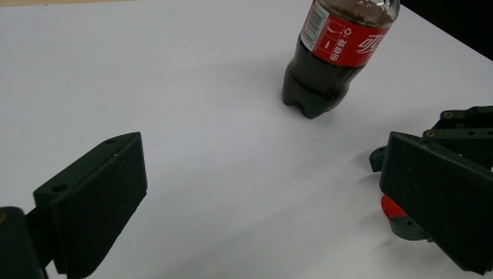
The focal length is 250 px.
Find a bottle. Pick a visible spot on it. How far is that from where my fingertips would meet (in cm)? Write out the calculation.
Where the fingertips would meet: pixel (269, 144), depth ≈ 11.2 cm
Bottle: pixel (347, 26), depth ≈ 17.6 cm
Ahead = object depth − fingertip depth = 17.6 − 11.2 = 6.4 cm
Right of the fingertips ≈ 6.1 cm
Down from the fingertips ≈ -8.2 cm
Straight-line distance = √(ahead² + right² + down²) = √(6.4² + 6.1² + (-8.2)²) = 12.1 cm
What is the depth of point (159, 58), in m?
0.259
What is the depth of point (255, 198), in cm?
18.5
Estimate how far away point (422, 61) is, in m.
0.372
